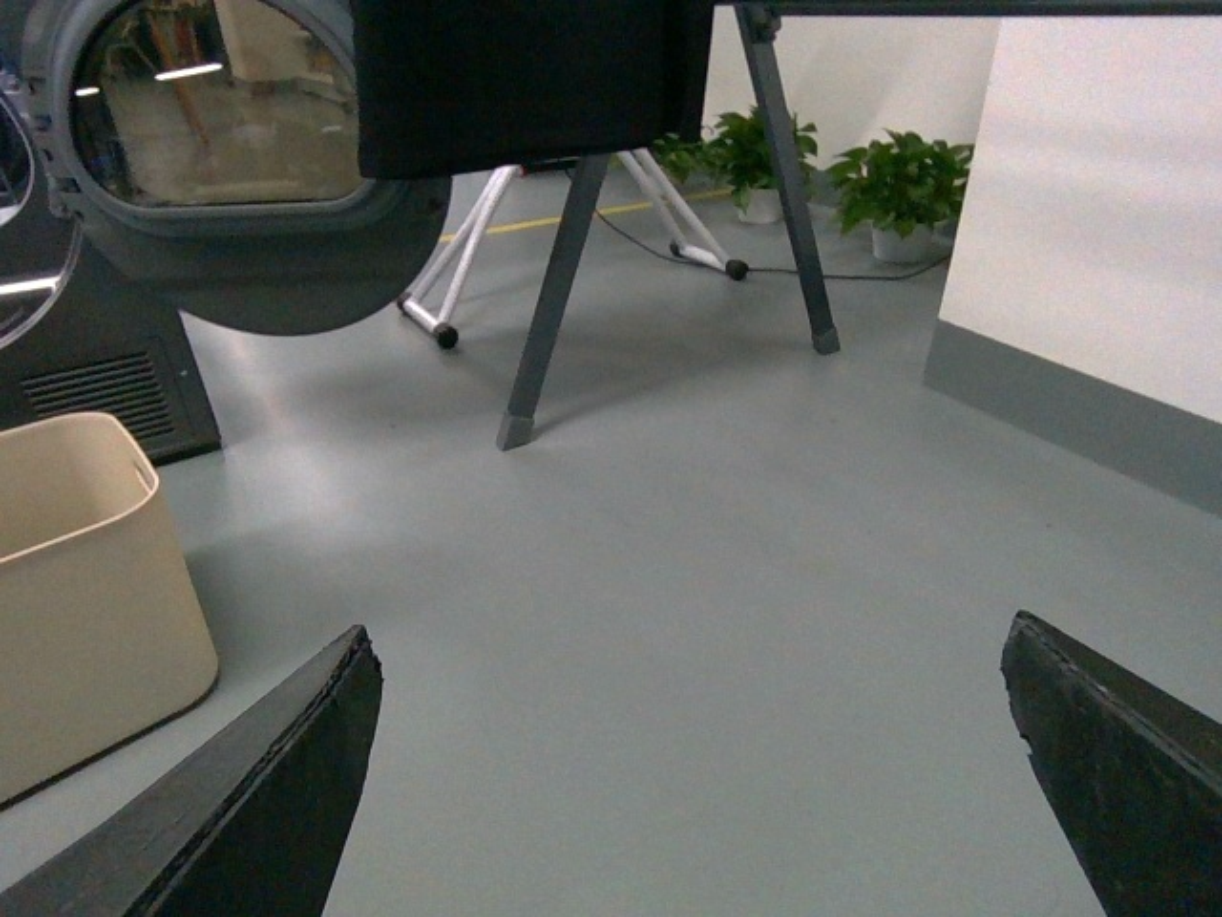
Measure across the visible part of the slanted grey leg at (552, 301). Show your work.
True size ≈ 43.7 cm
Opposite edges: (511, 448), (593, 157)
Size in pixels = √((593 - 511)² + (448 - 157)²) = 302 px
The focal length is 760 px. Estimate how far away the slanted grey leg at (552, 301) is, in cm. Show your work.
Depth = focal length × true size / size in pixels = 760 × 43.7 / 302 = 110.0 cm
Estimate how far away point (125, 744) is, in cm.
76.7
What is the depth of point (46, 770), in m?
0.737
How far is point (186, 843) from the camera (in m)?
0.064
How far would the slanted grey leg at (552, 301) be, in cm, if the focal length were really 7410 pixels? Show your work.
Depth = focal length × true size / size in pixels = 7410 × 43.7 / 302 = 1072.2 cm
